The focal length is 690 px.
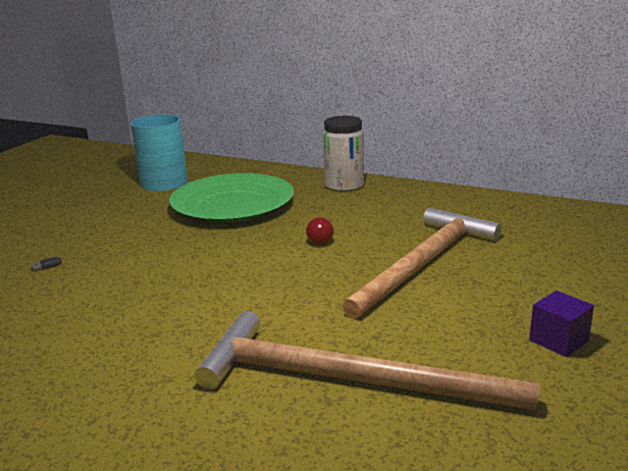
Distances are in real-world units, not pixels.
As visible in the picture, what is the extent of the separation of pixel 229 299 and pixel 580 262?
46.0 cm

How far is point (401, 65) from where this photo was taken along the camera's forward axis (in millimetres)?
1435

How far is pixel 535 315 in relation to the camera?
0.736 metres

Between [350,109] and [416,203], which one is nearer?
[416,203]

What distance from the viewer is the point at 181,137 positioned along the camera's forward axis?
3.972 ft

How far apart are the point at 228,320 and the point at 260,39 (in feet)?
3.005

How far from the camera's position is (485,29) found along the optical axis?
133.5cm

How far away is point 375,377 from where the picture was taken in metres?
0.678

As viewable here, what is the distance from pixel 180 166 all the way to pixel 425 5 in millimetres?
582

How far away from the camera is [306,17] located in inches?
58.47

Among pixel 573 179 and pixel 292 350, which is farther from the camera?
pixel 573 179

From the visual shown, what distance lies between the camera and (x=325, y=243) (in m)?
0.984

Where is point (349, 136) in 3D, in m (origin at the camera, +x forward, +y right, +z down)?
(1.131, 0.058, -0.161)

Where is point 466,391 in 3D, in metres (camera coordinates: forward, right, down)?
(0.652, 0.143, 0.146)

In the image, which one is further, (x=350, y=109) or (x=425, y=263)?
(x=350, y=109)

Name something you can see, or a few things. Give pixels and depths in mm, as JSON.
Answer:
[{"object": "hammer", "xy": [356, 369], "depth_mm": 684}, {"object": "jar", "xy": [343, 153], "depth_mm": 1140}, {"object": "plate", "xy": [232, 196], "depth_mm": 1165}]

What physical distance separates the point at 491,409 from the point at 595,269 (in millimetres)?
333

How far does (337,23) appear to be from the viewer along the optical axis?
1.461m
